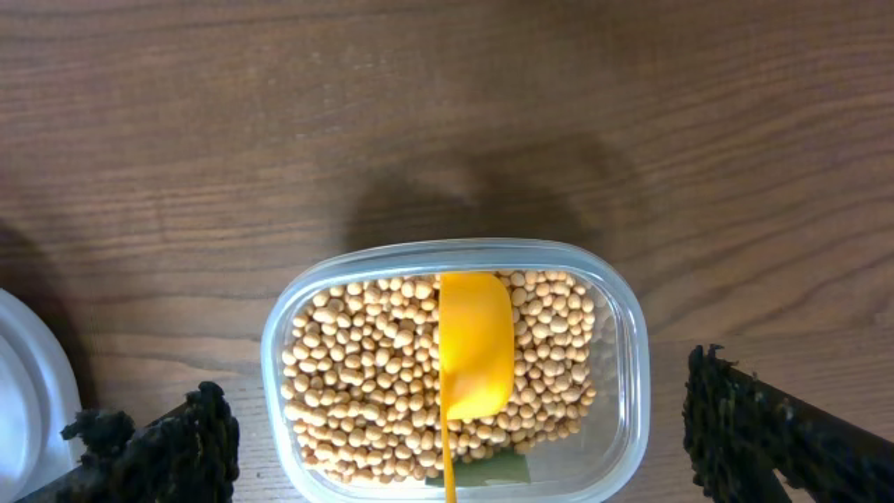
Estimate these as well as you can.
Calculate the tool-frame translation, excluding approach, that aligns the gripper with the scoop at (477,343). 1.4 cm right / 4.7 cm down.
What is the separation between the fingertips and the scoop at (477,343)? 10.2 cm.
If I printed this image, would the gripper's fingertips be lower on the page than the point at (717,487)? No.
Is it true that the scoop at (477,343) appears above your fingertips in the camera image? Yes.
